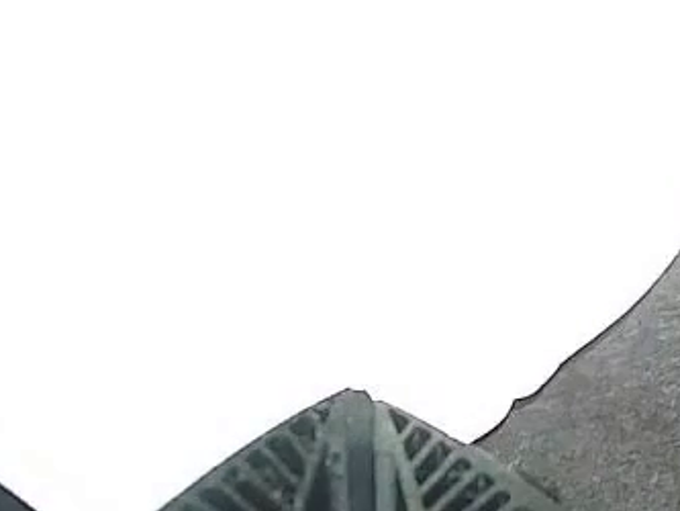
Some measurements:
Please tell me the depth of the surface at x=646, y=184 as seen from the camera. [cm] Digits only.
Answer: 22
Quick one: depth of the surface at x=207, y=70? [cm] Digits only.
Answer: 22
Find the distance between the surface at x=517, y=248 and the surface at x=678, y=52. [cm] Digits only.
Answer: 6
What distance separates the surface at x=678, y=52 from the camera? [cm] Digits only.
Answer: 22
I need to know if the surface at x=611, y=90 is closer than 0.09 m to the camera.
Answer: no
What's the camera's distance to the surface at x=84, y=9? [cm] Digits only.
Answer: 22
